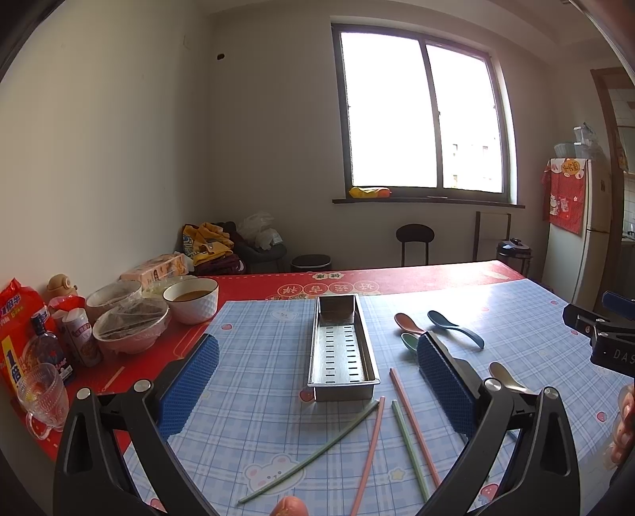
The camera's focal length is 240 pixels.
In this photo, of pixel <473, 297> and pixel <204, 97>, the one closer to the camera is pixel <473, 297>.
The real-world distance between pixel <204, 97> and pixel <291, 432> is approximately 176 cm.
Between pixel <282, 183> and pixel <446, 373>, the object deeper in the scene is pixel <282, 183>.
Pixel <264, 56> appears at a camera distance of 118 cm.
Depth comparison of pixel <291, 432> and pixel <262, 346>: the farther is pixel <262, 346>.
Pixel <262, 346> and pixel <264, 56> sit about 174 cm from each other.
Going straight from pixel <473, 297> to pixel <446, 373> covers 61 cm.
